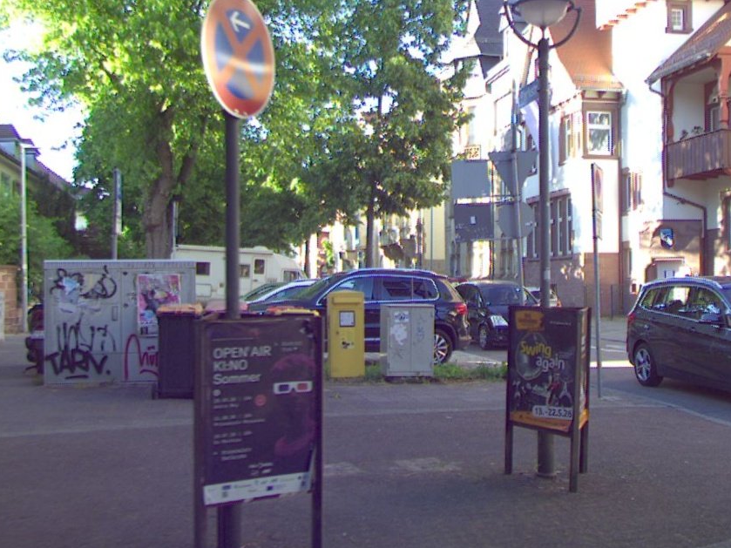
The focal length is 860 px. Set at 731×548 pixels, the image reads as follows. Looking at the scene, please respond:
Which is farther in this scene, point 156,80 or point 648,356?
point 156,80

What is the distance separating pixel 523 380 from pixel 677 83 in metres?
28.8

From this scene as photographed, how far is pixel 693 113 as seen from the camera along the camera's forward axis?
32.6 m

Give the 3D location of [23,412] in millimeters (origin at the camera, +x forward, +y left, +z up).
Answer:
(8951, 3535, -1375)

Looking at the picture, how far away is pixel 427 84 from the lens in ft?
78.1

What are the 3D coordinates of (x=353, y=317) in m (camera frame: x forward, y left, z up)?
(12.54, 0.17, -0.61)

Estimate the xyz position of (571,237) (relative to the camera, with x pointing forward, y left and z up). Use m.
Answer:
(37.18, -8.84, 1.51)

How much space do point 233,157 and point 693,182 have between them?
2172 centimetres

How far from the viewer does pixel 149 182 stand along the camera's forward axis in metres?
28.7

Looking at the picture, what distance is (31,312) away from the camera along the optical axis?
41.6 ft

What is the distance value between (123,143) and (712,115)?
2142 centimetres

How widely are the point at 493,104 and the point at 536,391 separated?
40604 millimetres

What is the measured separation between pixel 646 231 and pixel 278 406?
26.8 m

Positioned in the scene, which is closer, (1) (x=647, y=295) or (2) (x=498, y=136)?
(1) (x=647, y=295)

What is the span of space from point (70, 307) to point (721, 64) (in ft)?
81.3

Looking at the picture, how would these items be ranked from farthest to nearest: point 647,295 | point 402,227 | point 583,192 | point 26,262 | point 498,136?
point 402,227 → point 498,136 → point 583,192 → point 26,262 → point 647,295

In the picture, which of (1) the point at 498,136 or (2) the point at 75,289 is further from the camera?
(1) the point at 498,136

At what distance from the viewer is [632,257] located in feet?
116

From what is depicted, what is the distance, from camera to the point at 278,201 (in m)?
38.8

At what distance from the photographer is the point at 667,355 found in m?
12.5

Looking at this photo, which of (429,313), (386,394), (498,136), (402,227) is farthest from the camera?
(402,227)

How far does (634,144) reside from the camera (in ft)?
113

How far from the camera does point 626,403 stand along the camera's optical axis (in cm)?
1039
